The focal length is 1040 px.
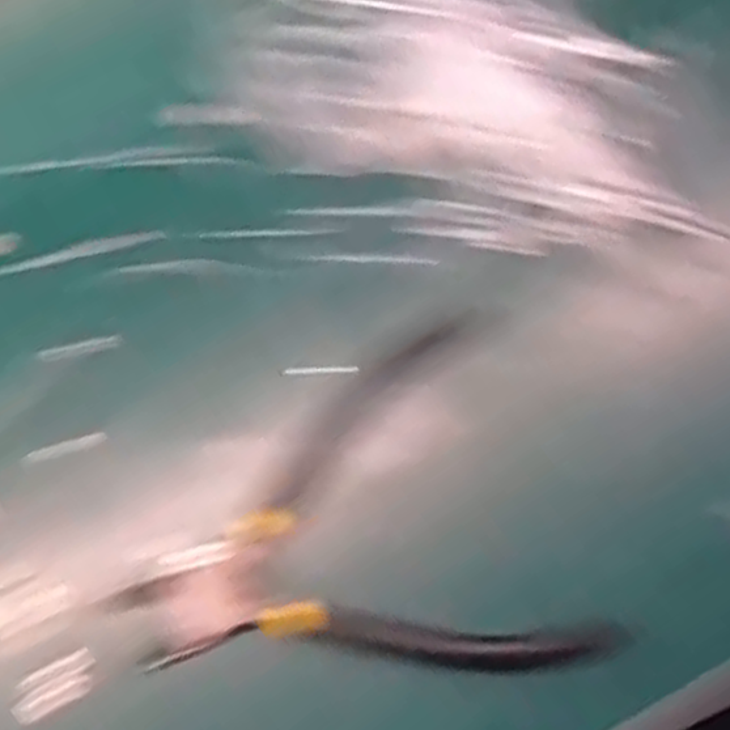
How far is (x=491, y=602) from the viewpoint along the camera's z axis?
0.36 meters

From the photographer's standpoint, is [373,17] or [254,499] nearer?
[254,499]

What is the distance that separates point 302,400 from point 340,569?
0.191 ft

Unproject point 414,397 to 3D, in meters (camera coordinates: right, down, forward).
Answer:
(0.017, 0.011, 0.358)

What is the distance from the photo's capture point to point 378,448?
357 mm

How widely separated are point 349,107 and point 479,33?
5.6 cm

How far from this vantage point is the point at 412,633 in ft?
1.08

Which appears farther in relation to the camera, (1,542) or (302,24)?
(302,24)

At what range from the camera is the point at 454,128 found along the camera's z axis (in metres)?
0.38

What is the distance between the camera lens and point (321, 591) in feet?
1.14

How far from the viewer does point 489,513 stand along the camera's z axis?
35.9 centimetres

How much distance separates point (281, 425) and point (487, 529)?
7.9cm

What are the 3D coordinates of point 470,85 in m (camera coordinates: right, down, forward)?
(0.039, -0.102, 0.379)

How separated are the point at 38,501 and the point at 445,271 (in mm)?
157

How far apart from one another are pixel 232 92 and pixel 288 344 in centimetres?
9.8

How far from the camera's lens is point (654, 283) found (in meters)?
0.36

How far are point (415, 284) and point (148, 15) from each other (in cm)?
14.7

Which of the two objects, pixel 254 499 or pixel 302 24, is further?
pixel 302 24

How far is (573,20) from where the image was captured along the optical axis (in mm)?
389

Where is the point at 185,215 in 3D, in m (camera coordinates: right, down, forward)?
(-0.064, -0.053, 0.374)

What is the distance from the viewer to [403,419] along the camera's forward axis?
35.8cm
